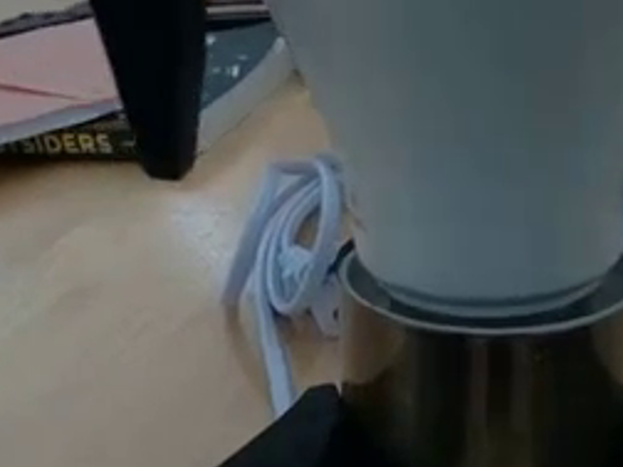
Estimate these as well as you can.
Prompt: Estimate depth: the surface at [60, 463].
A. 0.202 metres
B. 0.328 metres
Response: A

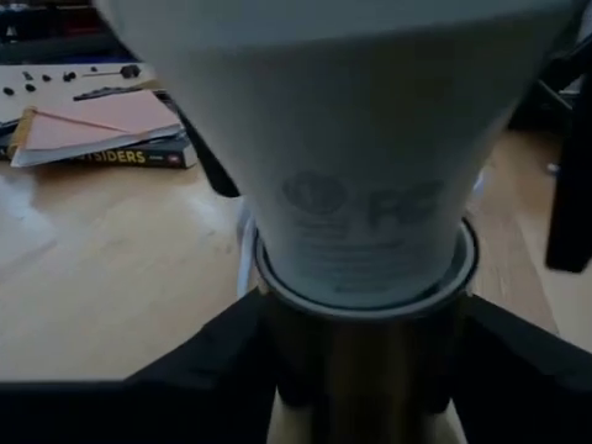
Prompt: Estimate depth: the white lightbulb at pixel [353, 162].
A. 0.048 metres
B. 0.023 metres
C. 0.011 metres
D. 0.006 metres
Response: A

